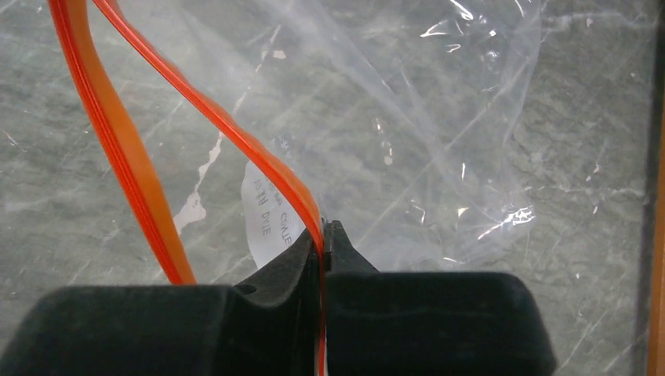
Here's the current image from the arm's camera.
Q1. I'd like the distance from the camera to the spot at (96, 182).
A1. 20.6 cm.

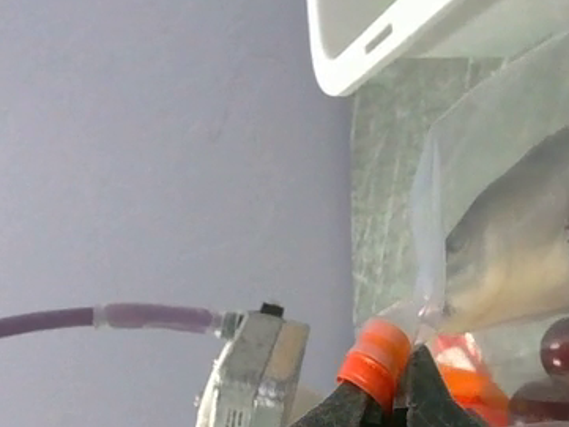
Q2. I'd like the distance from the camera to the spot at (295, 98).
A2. 81.7 cm.

